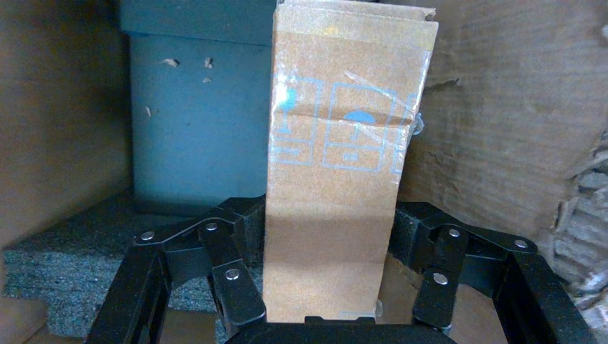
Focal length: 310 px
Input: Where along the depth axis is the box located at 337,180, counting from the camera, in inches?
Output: 4.9 inches
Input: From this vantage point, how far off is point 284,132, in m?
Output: 0.120 meters
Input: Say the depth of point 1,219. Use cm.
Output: 22.0 centimeters
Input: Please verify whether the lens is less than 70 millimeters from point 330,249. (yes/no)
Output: no
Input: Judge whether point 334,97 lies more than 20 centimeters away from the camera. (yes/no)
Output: no
